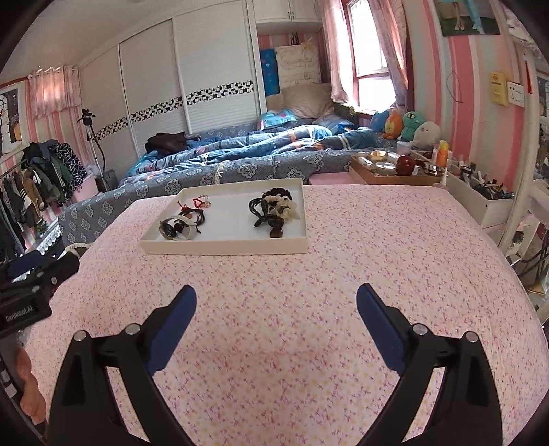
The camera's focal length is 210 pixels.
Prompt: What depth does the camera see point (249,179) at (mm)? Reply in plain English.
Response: Along the camera's viewing axis, point (249,179) is 867 mm out.

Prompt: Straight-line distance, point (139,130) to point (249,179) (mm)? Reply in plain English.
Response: The distance from point (139,130) to point (249,179) is 2722 mm.

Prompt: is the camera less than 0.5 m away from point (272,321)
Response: yes

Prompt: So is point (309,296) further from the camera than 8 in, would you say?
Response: yes

